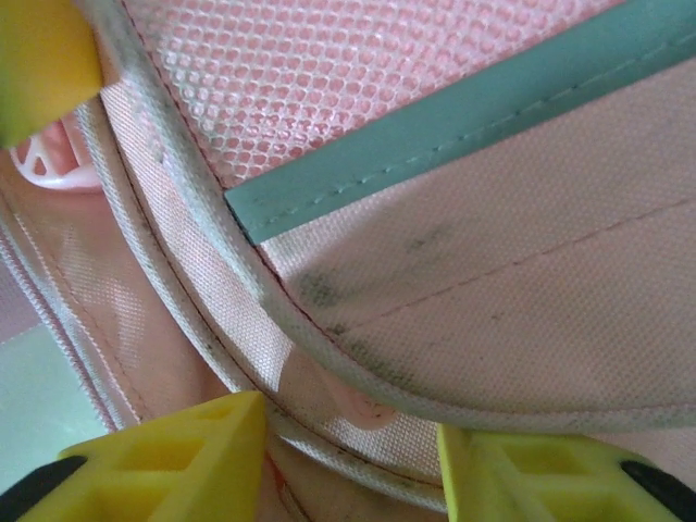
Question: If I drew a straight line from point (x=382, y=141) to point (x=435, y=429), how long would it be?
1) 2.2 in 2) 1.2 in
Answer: 1)

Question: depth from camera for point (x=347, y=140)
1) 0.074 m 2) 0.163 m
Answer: 1)

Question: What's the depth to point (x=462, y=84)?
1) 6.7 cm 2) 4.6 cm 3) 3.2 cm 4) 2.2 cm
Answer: 1)

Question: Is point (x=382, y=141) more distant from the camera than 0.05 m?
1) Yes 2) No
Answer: 1)

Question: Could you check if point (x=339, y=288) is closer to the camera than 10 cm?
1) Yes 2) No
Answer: 1)

